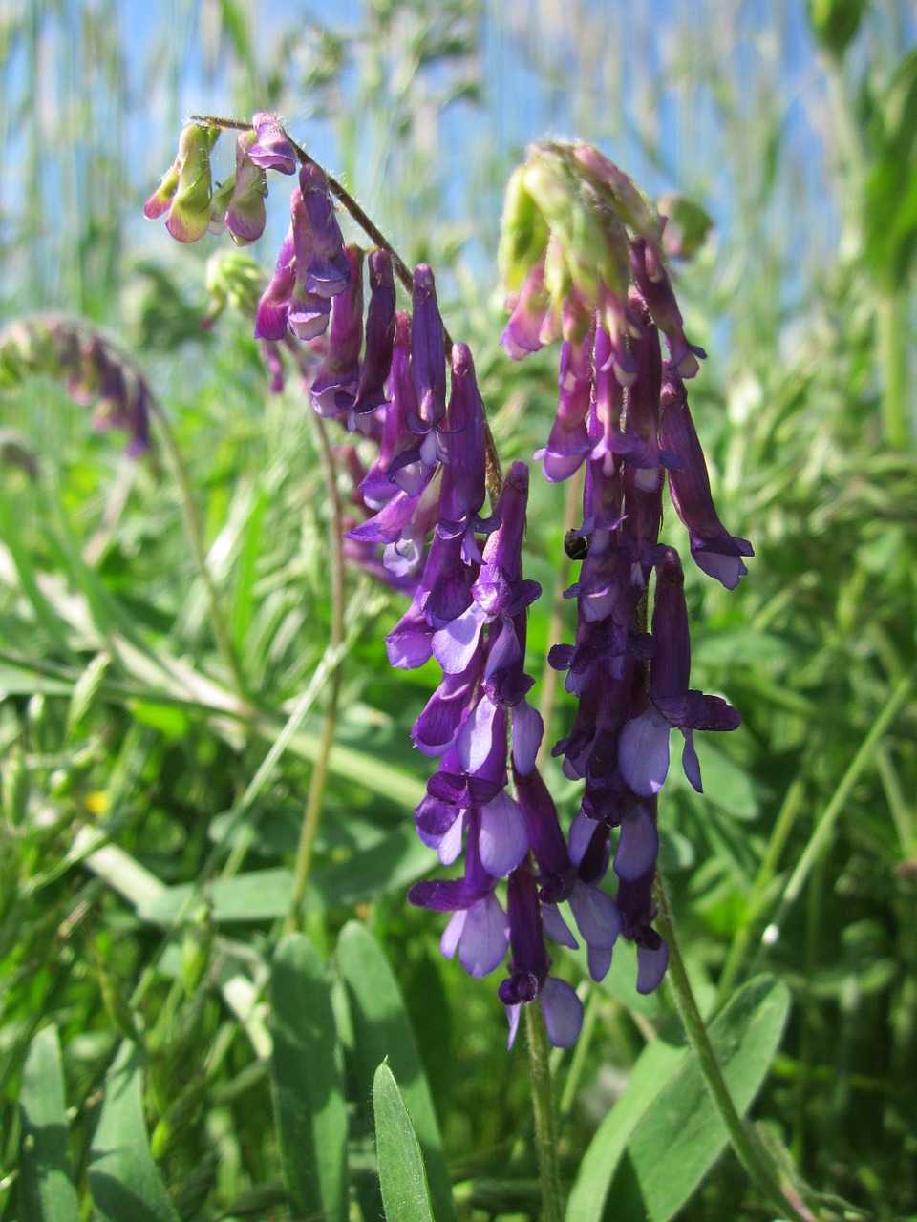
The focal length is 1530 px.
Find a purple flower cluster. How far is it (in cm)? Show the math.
Position in the image: (620, 506)
Edge pixels: (584, 145), (657, 982)
Size in the image = sqrt((657 - 584)^2 + (982 - 145)^2) = 840 px
Physical size: about 5.7 cm
Distance from the camera = focal length * physical size / size in the image = 1530 * 5.7 / 840 = 10.4 cm
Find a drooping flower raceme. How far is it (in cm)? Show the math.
Position in the image: (477, 553)
Edge pixels: (265, 113), (572, 1037)
Size in the image = sqrt((572 - 265)^2 + (1037 - 113)^2) = 974 px
Physical size: about 7.0 cm
Distance from the camera = focal length * physical size / size in the image = 1530 * 7.0 / 974 = 11.0 cm
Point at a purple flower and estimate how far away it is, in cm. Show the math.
Position in the image: (671, 694)
Edge pixels: (655, 792), (677, 555)
Size in the image = sqrt((677 - 655)^2 + (792 - 555)^2) = 238 px
Physical size: about 1.7 cm
Distance from the camera = focal length * physical size / size in the image = 1530 * 1.7 / 238 = 10.9 cm
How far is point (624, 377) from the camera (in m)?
0.10
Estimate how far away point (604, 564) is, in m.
0.10
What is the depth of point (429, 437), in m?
0.11
